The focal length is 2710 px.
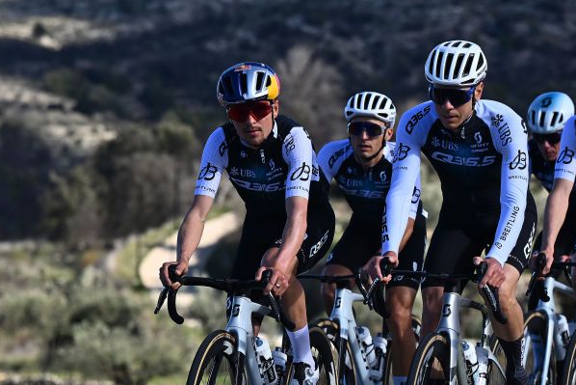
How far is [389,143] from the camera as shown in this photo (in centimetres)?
1673

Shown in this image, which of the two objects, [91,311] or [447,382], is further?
[91,311]

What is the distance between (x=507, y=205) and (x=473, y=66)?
0.73 m

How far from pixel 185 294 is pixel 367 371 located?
62.8 meters

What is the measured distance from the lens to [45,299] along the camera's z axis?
253 feet

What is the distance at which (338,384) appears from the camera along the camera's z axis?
15.2 m

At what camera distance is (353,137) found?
15.9 metres

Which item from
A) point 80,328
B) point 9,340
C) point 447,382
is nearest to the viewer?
point 447,382

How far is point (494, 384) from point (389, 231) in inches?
54.8

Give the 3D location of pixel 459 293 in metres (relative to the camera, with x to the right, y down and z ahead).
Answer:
(0.87, 0.51, 13.67)

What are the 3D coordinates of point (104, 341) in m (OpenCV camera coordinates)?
(-4.36, 3.52, 64.41)

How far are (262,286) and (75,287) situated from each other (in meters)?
65.3

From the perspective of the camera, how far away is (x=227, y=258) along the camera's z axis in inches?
3132

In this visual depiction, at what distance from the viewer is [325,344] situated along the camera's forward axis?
14.9 m

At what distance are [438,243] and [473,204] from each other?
0.33 metres

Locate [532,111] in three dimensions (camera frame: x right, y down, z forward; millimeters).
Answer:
(1739, -577, 19267)

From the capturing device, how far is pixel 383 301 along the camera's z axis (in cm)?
1423

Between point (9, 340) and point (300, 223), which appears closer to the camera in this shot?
point (300, 223)

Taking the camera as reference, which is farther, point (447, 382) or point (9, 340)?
point (9, 340)

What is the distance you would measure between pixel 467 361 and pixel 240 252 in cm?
157

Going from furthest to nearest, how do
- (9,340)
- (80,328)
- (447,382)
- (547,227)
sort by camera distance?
(9,340), (80,328), (547,227), (447,382)

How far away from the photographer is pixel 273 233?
572 inches

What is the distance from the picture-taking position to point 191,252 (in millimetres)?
13437
